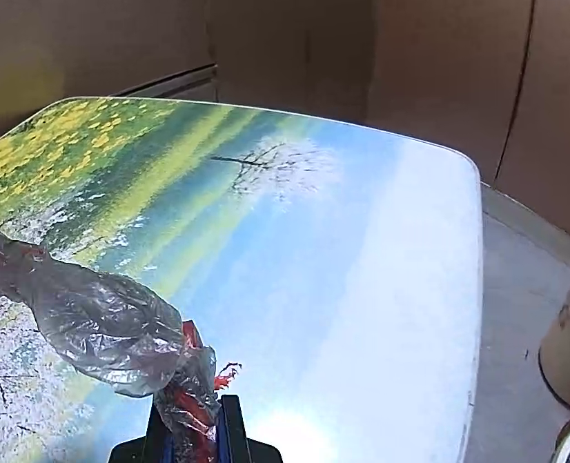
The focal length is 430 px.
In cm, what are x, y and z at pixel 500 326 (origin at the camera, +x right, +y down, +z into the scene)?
(49.6, 18.9, 86.0)

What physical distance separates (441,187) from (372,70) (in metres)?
0.971

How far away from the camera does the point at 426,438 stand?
198mm

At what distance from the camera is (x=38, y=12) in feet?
1.601

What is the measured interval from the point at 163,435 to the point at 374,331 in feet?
0.605

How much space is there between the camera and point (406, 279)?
289mm

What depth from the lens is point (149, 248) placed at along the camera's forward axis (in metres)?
0.304

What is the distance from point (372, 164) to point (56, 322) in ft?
1.184

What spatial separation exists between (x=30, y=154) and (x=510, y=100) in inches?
42.39

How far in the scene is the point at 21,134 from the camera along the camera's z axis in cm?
49.2

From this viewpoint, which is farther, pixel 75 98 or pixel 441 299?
pixel 75 98

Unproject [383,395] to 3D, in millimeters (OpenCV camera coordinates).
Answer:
(57, 87, 218)

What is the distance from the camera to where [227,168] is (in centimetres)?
39.6

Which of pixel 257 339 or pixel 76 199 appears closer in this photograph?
pixel 257 339

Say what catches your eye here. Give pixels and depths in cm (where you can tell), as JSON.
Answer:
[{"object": "table", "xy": [359, 258], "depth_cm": 30.4}, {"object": "crumpled clear plastic bag", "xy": [89, 312]}]

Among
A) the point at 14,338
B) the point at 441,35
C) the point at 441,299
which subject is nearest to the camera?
the point at 14,338

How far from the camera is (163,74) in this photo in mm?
715

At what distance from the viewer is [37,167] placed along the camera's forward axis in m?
0.411
